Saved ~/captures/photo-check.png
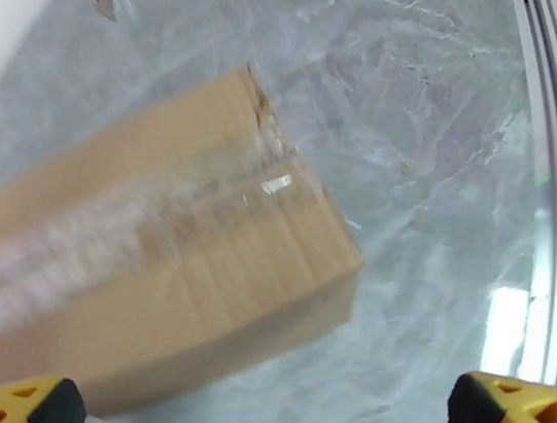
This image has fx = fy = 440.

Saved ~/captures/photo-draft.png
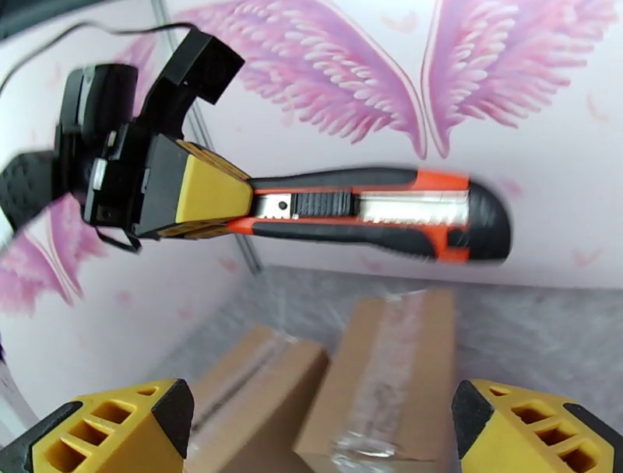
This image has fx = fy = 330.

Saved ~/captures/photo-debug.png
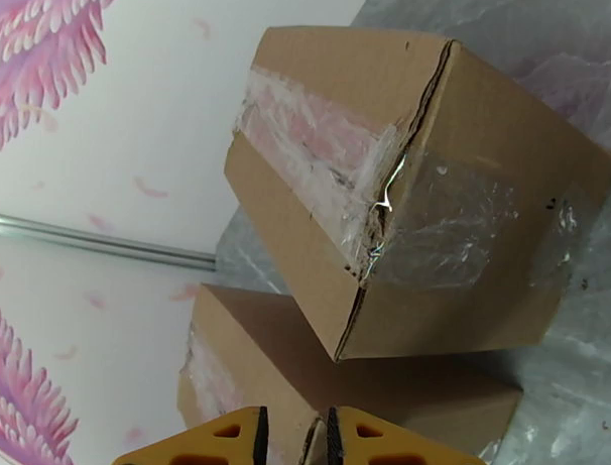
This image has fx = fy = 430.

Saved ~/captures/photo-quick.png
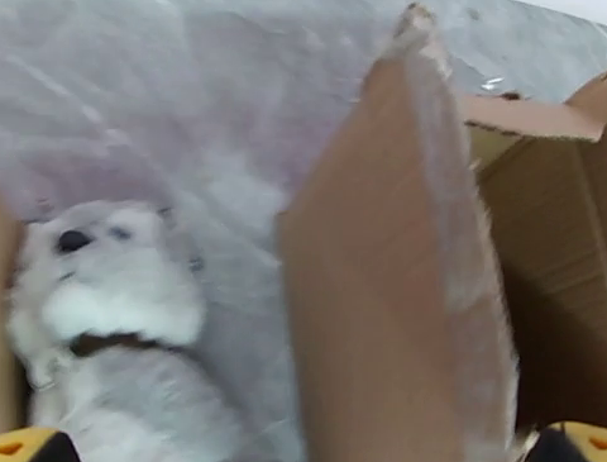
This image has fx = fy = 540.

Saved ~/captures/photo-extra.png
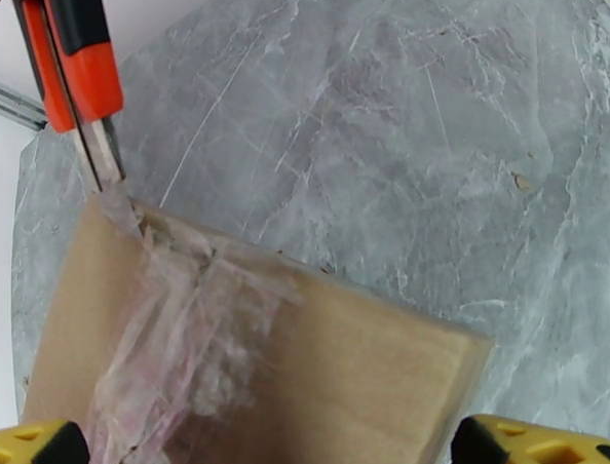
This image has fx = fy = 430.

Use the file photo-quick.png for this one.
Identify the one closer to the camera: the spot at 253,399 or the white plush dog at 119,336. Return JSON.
{"result": "white plush dog at 119,336"}

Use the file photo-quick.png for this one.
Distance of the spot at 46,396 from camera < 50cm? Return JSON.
{"result": true}

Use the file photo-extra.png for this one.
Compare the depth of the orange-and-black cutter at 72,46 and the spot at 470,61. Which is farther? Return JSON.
{"result": "spot at 470,61"}

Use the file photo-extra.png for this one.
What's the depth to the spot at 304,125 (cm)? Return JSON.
{"result_cm": 30.5}

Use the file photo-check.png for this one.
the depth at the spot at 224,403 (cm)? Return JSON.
{"result_cm": 31.9}

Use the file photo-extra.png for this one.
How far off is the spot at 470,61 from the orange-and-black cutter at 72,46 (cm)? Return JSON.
{"result_cm": 24.6}

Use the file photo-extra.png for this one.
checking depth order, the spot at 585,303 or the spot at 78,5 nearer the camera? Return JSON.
{"result": "spot at 78,5"}

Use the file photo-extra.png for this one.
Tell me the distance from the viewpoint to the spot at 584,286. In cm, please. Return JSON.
{"result_cm": 19.5}

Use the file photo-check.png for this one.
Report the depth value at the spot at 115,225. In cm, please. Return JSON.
{"result_cm": 20.6}

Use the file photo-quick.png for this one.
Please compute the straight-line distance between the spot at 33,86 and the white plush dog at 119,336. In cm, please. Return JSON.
{"result_cm": 22.8}

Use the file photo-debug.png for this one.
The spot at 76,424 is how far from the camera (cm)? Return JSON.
{"result_cm": 64.0}

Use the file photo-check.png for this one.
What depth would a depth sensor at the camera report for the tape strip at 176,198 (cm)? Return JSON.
{"result_cm": 20.7}

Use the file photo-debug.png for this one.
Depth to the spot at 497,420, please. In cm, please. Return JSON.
{"result_cm": 23.2}

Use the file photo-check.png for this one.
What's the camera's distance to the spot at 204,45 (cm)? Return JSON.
{"result_cm": 46.6}

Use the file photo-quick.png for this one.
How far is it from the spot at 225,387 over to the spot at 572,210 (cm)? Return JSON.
{"result_cm": 23.9}

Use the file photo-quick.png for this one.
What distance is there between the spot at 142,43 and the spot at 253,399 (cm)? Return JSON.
{"result_cm": 28.2}

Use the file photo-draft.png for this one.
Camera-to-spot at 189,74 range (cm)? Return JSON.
{"result_cm": 18.0}

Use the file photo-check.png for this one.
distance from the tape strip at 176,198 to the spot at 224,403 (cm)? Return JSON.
{"result_cm": 19.6}

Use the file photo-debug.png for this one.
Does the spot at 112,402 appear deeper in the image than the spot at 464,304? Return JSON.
{"result": true}

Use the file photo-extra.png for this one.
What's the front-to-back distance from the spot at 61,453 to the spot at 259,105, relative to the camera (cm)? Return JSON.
{"result_cm": 25.7}

